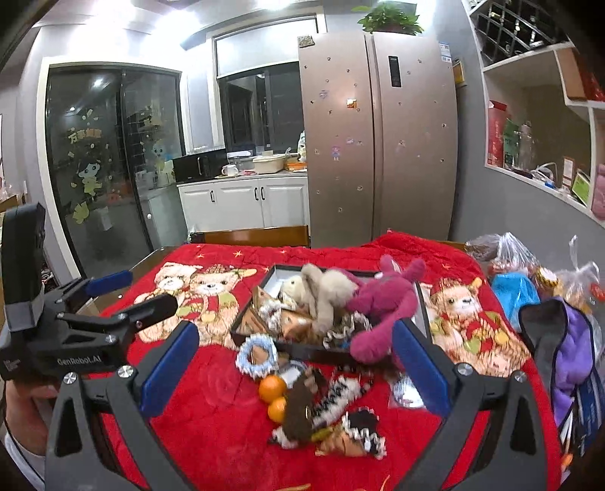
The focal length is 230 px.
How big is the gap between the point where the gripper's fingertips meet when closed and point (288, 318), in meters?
0.210

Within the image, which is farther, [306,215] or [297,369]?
[306,215]

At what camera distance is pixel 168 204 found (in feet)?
6.971

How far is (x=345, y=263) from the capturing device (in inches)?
22.46

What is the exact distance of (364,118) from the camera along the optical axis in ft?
3.519

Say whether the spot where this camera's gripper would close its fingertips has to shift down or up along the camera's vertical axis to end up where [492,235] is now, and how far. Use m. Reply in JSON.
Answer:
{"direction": "up", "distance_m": 0.089}

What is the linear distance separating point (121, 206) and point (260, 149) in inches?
56.93

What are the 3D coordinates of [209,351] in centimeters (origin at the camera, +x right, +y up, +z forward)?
(-14.7, -16.9, 35.2)

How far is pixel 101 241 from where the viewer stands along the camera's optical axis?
138.1 cm

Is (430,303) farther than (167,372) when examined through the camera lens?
Yes

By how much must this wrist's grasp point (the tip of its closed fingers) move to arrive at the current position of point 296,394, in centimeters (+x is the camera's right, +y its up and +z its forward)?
(-0.1, -12.7, 10.4)

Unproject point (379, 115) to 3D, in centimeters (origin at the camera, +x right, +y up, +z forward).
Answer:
(45.1, 74.5, 104.3)

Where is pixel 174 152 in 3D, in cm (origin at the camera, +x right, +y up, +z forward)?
(-130.2, 107.7, 207.0)

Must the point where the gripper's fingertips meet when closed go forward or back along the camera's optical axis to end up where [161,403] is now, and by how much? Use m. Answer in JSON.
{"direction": "back", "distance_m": 0.066}

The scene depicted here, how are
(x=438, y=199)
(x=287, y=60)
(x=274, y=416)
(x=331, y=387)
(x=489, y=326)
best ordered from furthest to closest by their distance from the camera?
1. (x=287, y=60)
2. (x=438, y=199)
3. (x=489, y=326)
4. (x=331, y=387)
5. (x=274, y=416)

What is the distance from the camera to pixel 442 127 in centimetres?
95.8

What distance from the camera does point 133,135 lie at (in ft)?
4.765

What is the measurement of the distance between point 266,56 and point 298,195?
4.819ft

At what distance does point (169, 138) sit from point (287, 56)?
1437 mm

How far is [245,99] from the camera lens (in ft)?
6.434

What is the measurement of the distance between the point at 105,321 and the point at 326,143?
1.306 m

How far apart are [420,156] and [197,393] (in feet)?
4.534

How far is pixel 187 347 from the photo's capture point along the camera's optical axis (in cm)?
9.3

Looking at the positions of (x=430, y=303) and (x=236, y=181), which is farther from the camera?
(x=236, y=181)

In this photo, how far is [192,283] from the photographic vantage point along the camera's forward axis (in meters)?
0.541

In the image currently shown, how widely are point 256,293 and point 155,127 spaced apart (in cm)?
222.9

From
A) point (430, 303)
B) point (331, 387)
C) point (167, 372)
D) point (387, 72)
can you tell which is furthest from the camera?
point (387, 72)
